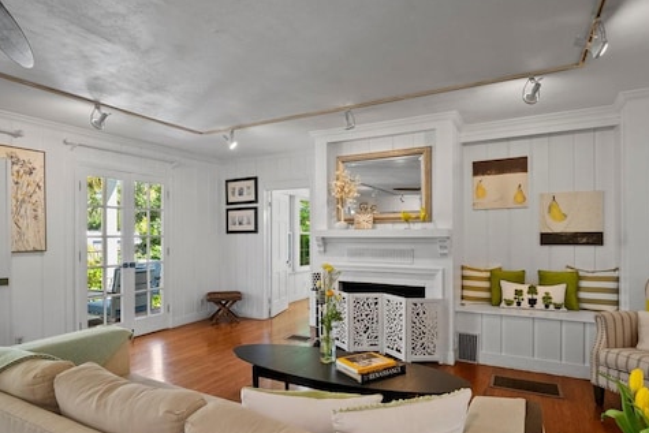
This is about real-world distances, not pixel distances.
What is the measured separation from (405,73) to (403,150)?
4.44 ft

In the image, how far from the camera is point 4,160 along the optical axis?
3671mm

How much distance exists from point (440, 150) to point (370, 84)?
1.22 m

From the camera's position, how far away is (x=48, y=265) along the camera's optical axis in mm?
4199

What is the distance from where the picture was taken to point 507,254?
439cm

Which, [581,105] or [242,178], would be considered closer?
[581,105]

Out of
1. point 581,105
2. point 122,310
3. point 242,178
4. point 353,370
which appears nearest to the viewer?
point 353,370

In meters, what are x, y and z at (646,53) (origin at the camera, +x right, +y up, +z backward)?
(2.12, 1.06, -2.80)

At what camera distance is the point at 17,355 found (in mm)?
1601

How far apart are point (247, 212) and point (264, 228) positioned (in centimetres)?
40

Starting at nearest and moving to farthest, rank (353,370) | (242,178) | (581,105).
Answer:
(353,370), (581,105), (242,178)

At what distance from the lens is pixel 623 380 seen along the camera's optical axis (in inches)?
110

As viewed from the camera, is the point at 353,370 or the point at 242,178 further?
the point at 242,178

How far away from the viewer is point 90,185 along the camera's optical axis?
470cm

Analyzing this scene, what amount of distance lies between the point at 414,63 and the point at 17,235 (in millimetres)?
3949

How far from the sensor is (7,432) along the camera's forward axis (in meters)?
1.30

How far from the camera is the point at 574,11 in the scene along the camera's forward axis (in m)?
2.24

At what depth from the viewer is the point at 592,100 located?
12.2 ft

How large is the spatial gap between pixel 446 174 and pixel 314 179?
1488mm

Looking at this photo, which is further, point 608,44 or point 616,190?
point 616,190

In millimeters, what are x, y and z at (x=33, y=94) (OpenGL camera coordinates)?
(-2433, 1007, -3441)

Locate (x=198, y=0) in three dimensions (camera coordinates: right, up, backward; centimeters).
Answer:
(-63, 107, -210)

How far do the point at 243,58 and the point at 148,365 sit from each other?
116 inches
